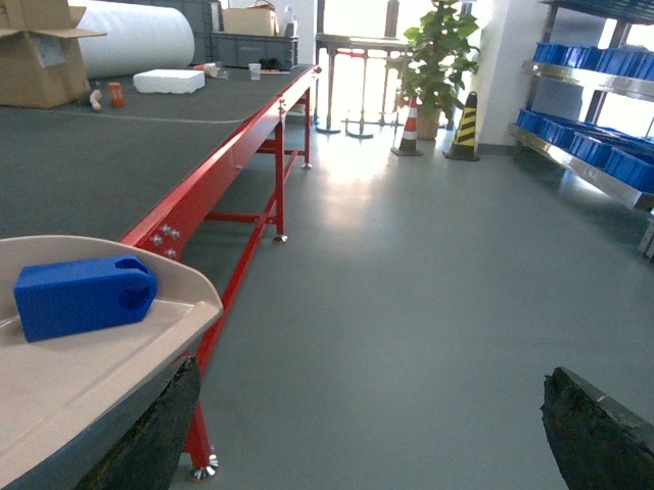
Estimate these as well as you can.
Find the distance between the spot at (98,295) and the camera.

0.32 metres

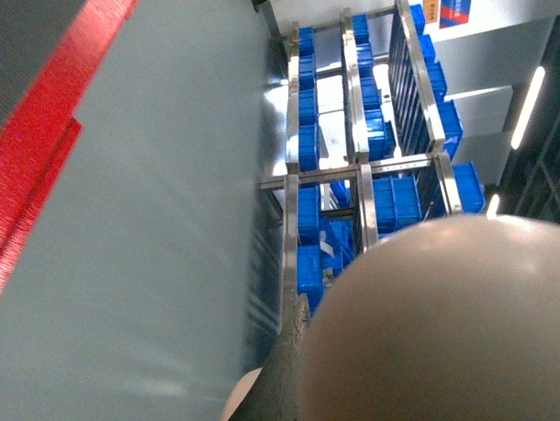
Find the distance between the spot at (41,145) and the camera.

0.22 metres

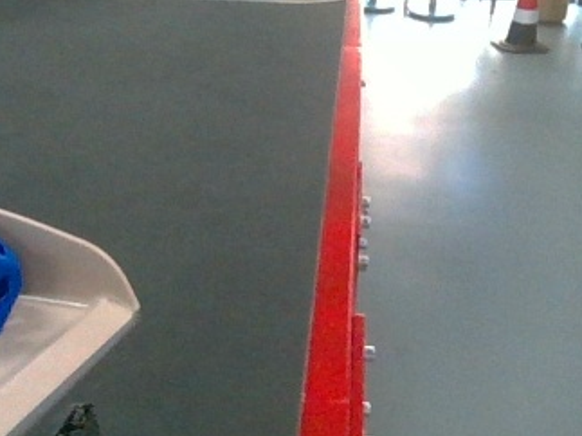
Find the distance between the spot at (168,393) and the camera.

0.47 metres

